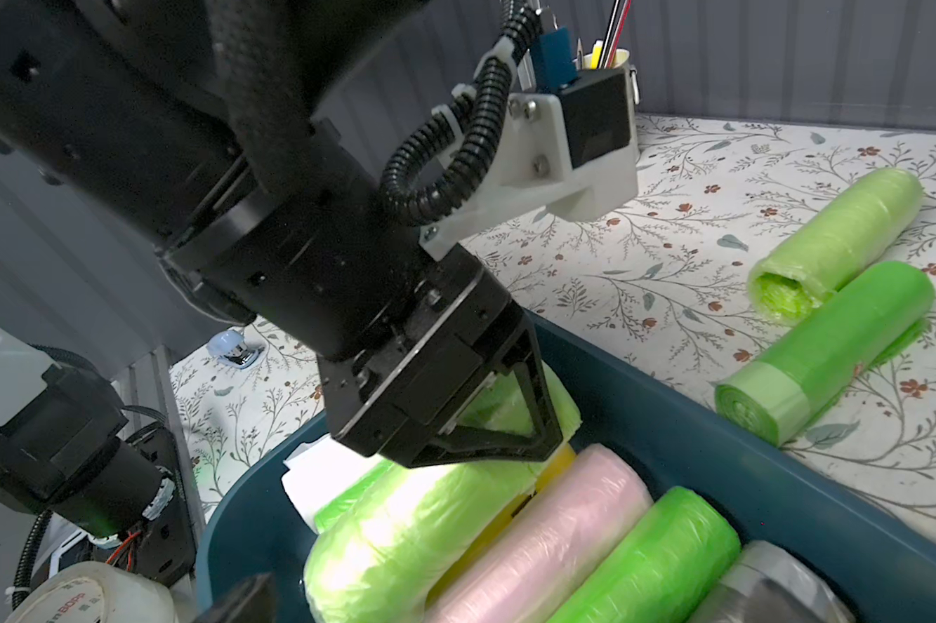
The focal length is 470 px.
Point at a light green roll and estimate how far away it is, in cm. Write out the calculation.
Pixel: (859, 224)
Edges: (758, 311), (916, 176)
Size in pixels = √((916 - 758)² + (311 - 176)²) = 208 px
Actual size ≈ 14.5 cm
Distance = focal length × actual size / size in pixels = 470 × 14.5 / 208 = 32.8 cm
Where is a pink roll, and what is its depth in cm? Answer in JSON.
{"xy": [583, 513], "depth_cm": 23.8}
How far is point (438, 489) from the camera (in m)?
0.195
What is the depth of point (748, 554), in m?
0.214
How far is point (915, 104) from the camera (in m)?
0.486
